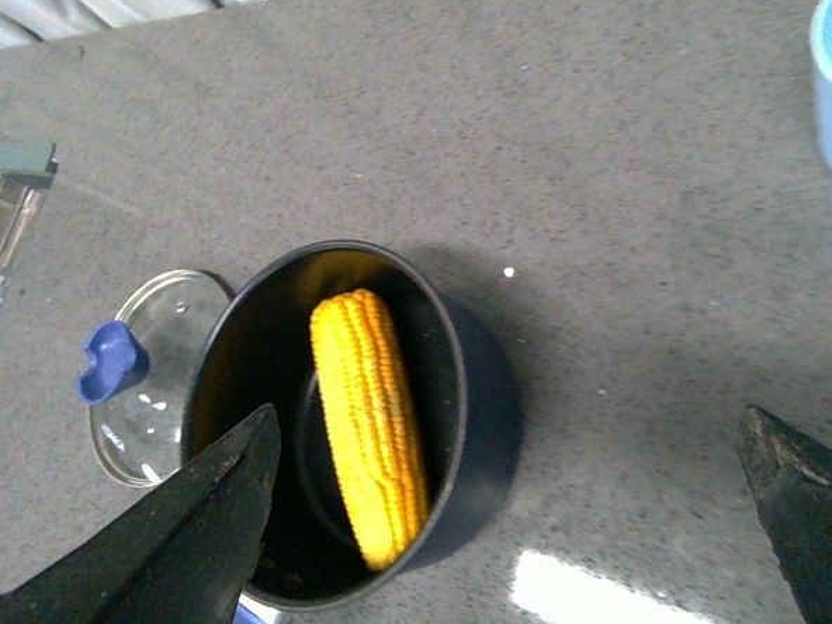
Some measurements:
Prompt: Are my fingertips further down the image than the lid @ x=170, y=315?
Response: Yes.

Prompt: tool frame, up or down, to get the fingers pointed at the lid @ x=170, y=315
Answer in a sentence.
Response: To aim directly at the lid @ x=170, y=315, the end effector must shift, in its own frame, down.

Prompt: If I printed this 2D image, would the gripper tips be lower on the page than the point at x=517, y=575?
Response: No.

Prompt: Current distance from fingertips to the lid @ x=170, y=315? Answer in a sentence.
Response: Measured from the fingertips, the lid is 17.2 inches away.

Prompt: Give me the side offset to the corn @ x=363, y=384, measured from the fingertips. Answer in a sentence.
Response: The lateral offset of the corn from the gripper fingertips is 2.2 inches left.

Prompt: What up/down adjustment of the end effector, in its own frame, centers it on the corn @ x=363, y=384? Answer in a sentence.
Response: The up/down move of the end effector in its own frame that lines it up with the corn @ x=363, y=384 is 5.0 inches down.

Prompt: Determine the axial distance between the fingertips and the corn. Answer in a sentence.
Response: In the pointing direction, the distance still to close between the jaws and the corn is 6.4 inches.

